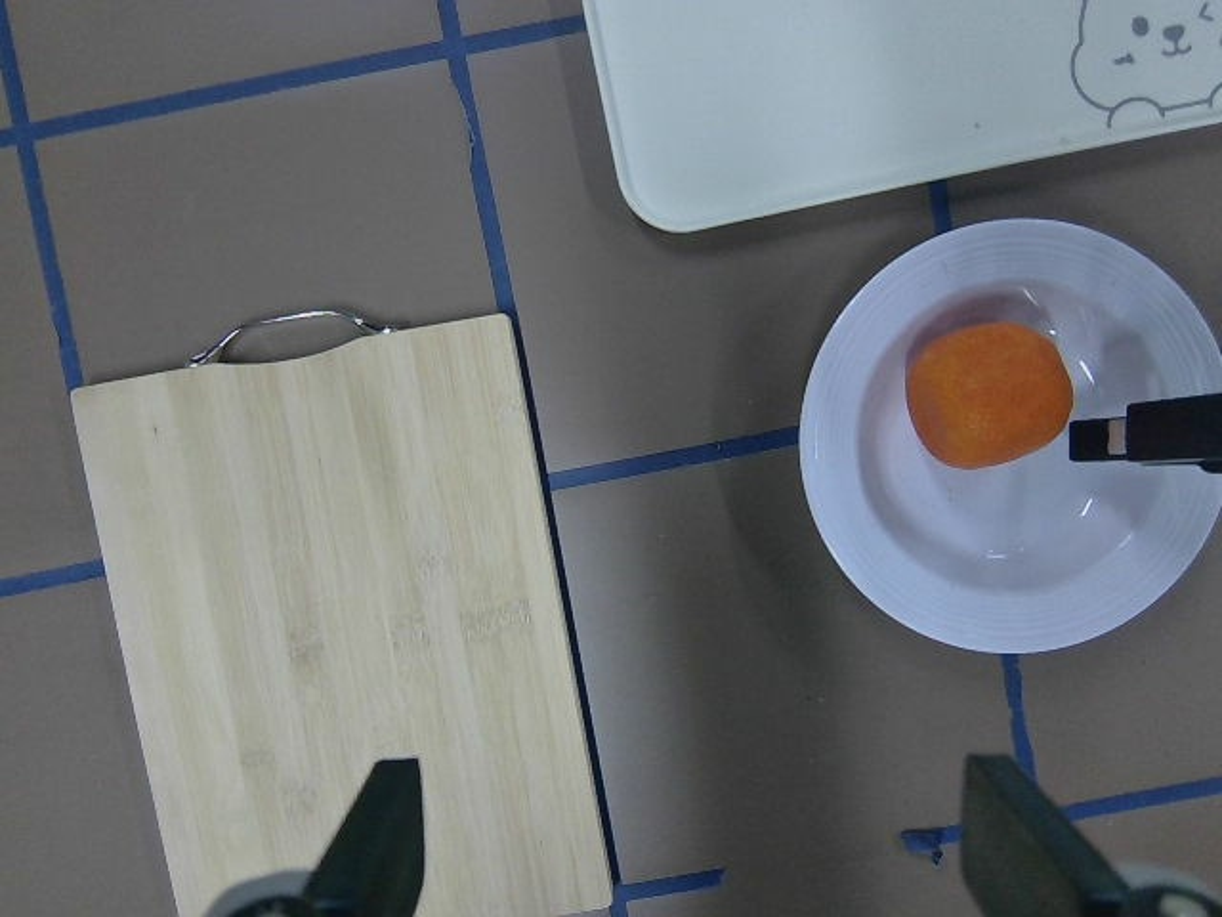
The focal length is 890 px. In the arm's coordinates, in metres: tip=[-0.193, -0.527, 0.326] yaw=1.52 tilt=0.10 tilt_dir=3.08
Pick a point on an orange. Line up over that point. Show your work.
Orange: pixel (990, 390)
Where the gripper would land: (643, 555)
Offset right in the picture ≈ 0.163 m
Offset up in the picture ≈ 0.084 m
Picture right, in the arm's axes = (cos(yaw), sin(yaw)) = (cos(1.52), sin(1.52)) = (0.051, 0.999)
Picture up, in the arm's axes = (-sin(yaw), cos(yaw)) = (-0.999, 0.051)
Move = offset right × picture right + offset up × picture up = 0.163 × (0.051, 0.999) + 0.084 × (-0.999, 0.051) = (-0.076, 0.167) m
New position = tip + move = (-0.193, -0.527) + (-0.076, 0.167) = (-0.269, -0.360) m
Distance to move = √((-0.076)² + 0.167²) = 0.183 m
Lined up before moving (within 0.02 m)? 0.183 ≥ 0.02, so no
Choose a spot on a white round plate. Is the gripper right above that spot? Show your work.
White round plate: pixel (1037, 553)
Where the gripper would land: (643, 555)
Offset right in the picture ≈ 0.213 m
Offset up in the picture ≈ 0.000 m
Picture right, in the arm's axes = (cos(yaw), sin(yaw)) = (cos(1.52), sin(1.52)) = (0.051, 0.999)
Picture up, in the arm's axes = (-sin(yaw), cos(yaw)) = (-0.999, 0.051)
Move = offset right × picture right + offset up × picture up = 0.213 × (0.051, 0.999) + 0.000 × (-0.999, 0.051) = (0.011, 0.213) m
New position = tip + move = (-0.193, -0.527) + (0.011, 0.213) = (-0.182, -0.314) m
Distance to move = √(0.011² + 0.213²) = 0.213 m
Lined up (within 0.02 m)? 0.213 ≥ 0.02, so no
